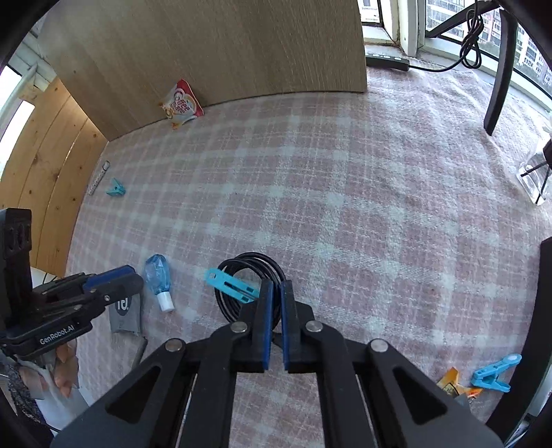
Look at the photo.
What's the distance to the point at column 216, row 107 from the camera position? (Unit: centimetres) 23.3
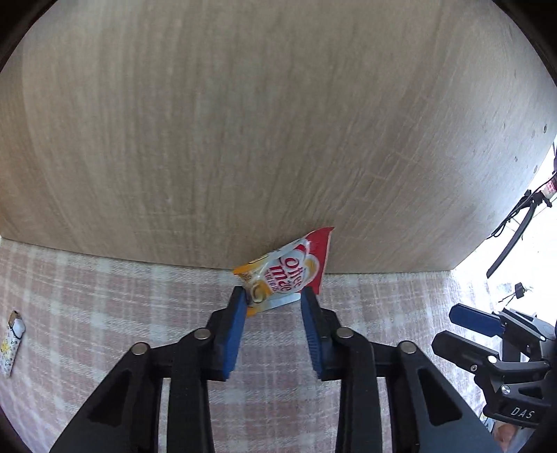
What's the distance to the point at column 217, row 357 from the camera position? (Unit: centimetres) 6.6
